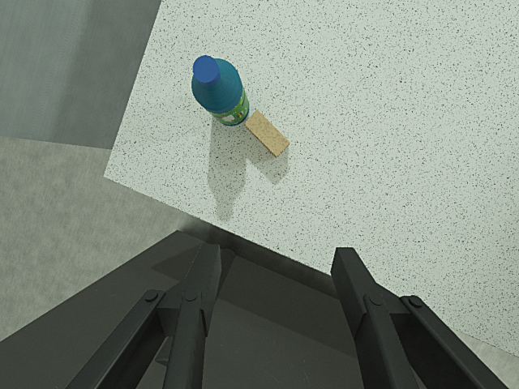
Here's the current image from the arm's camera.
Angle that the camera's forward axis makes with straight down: 7 degrees
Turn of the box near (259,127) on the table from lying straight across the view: 45 degrees
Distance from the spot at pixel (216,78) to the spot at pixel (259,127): 129 mm
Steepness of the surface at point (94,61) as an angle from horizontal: 90 degrees
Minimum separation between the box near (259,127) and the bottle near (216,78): 13 mm
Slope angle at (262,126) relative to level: 0 degrees
